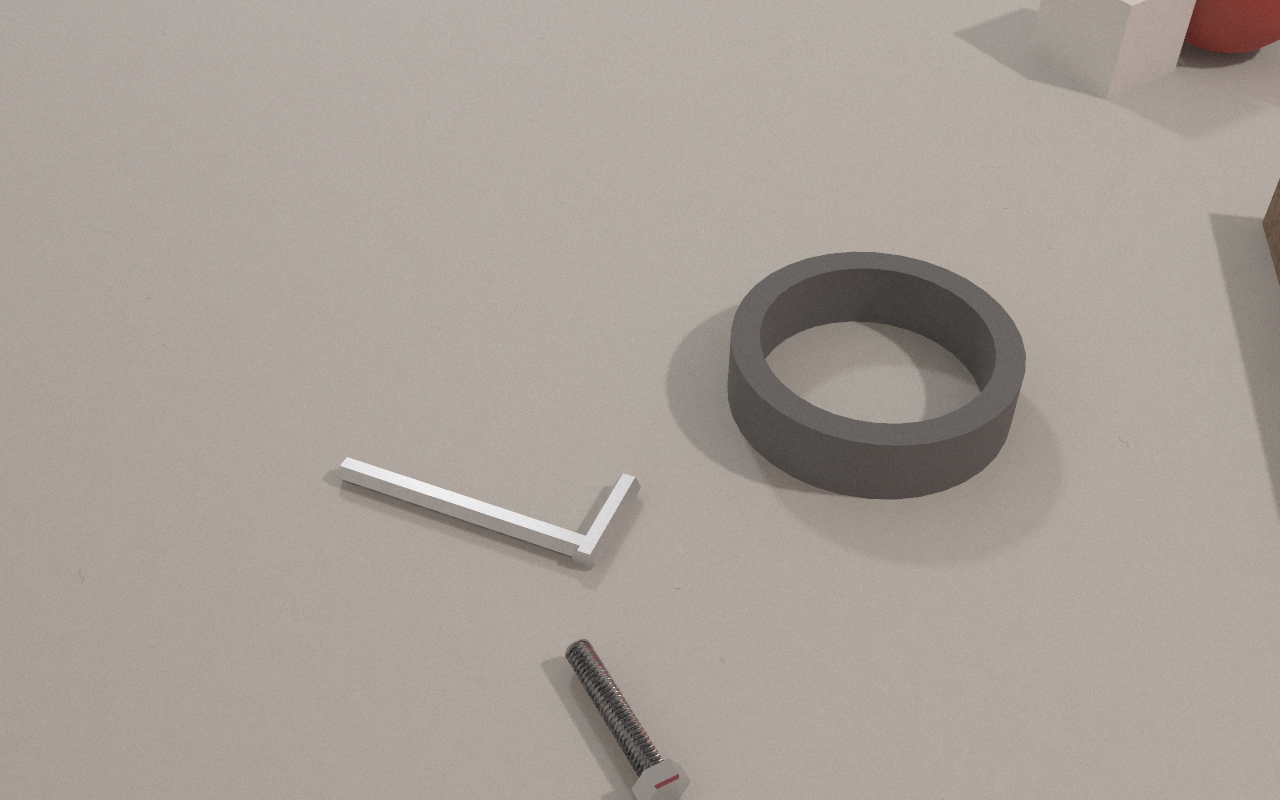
Operator: camera to the bolt near x=626, y=728 distance pls
Answer in metres. Roughly is fine.
Robot: 0.35
Operator: the camera and the hex key near x=499, y=517 more than 0.6 m apart?
Robot: no
Operator: distance from camera to the point at x=783, y=313? Answer in metres. Roughly is fine.
Robot: 0.47
Operator: What's the z-distance of the point at x=599, y=724 from the camera? Answer in metres. Roughly is fine.
Robot: 0.37
